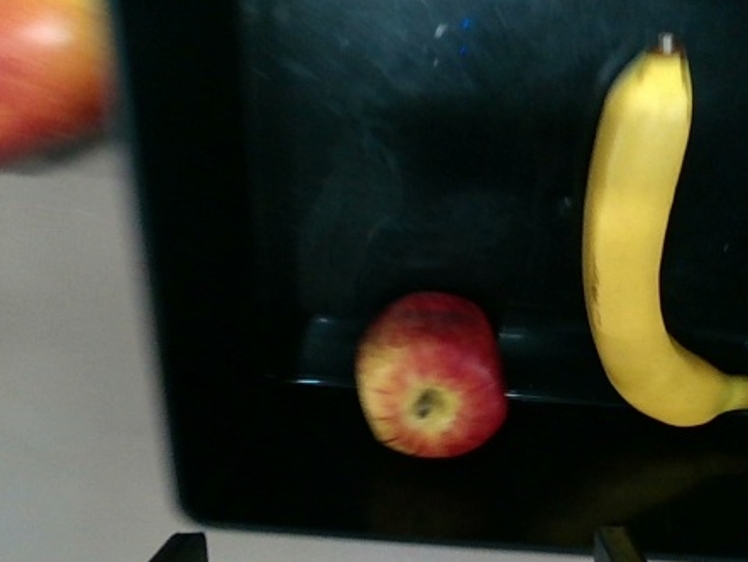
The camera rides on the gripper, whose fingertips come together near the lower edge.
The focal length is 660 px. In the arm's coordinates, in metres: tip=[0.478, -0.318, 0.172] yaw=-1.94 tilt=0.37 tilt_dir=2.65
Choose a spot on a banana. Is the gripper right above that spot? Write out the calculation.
Banana: pixel (642, 132)
Going straight down, the gripper lands at: (440, 261)
Error right in the picture: about 0.085 m
Error up in the picture: about 0.069 m
Picture right, in the arm's axes = (cos(yaw), sin(yaw)) = (cos(-1.94), sin(-1.94)) = (-0.361, -0.933)
Picture up, in the arm's axes = (-sin(yaw), cos(yaw)) = (0.933, -0.361)
Move = error right * picture right + error up * picture up = 0.085 * (-0.361, -0.933) + 0.069 * (0.933, -0.361) = (0.034, -0.104) m
Goal = tip + move = (0.478, -0.318) + (0.034, -0.104) = (0.512, -0.422) m
Length of the move = sqrt(0.034^2 + (-0.104)^2) = 0.109 m
Lined up (within 0.02 m)? 0.109 >= 0.02, so no
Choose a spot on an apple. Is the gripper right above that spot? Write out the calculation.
Apple: pixel (429, 364)
Going straight down, the gripper lands at: (440, 261)
Error right in the picture: about -0.003 m
Error up in the picture: about -0.023 m
Picture right, in the arm's axes = (cos(yaw), sin(yaw)) = (cos(-1.94), sin(-1.94)) = (-0.361, -0.933)
Picture up, in the arm's axes = (-sin(yaw), cos(yaw)) = (0.933, -0.361)
Move = error right * picture right + error up * picture up = -0.003 * (-0.361, -0.933) + (-0.023) * (0.933, -0.361) = (-0.020, 0.011) m
Goal = tip + move = (0.478, -0.318) + (-0.020, 0.011) = (0.458, -0.307) m
Length of the move = sqrt((-0.020)^2 + 0.011^2) = 0.023 m
Lined up (within 0.02 m)? 0.023 >= 0.02, so no
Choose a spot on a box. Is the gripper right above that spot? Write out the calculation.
Box: pixel (368, 70)
Going straight down, the gripper lands at: (440, 261)
Error right in the picture: about -0.030 m
Error up in the picture: about 0.091 m
Picture right, in the arm's axes = (cos(yaw), sin(yaw)) = (cos(-1.94), sin(-1.94)) = (-0.361, -0.933)
Picture up, in the arm's axes = (-sin(yaw), cos(yaw)) = (0.933, -0.361)
Move = error right * picture right + error up * picture up = -0.030 * (-0.361, -0.933) + 0.091 * (0.933, -0.361) = (0.096, -0.005) m
Goal = tip + move = (0.478, -0.318) + (0.096, -0.005) = (0.574, -0.323) m
Length of the move = sqrt(0.096^2 + (-0.005)^2) = 0.096 m
Lined up (within 0.02 m)? 0.096 >= 0.02, so no
